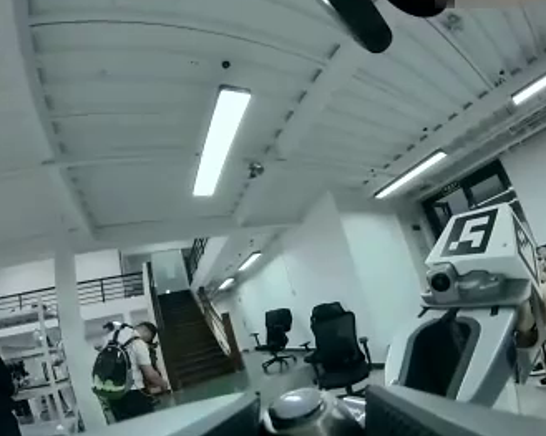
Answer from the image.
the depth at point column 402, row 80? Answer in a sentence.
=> It's about 2.11 metres away.
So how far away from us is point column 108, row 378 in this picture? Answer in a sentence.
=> I'd say 1.57 metres.
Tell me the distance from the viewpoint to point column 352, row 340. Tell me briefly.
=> 2.68 metres, roughly.
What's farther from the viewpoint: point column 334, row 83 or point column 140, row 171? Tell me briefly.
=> Farther: point column 140, row 171
